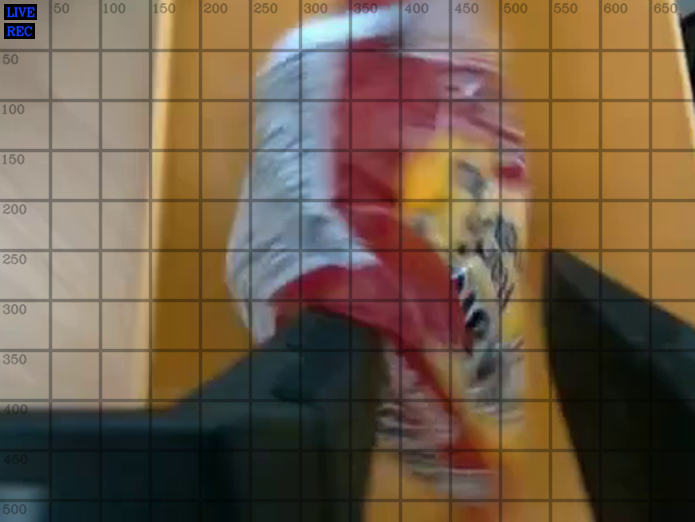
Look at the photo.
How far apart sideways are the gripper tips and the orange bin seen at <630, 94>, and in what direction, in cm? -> Right by 6.0 cm
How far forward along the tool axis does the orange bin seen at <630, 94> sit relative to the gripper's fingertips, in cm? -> Around 9.3 cm
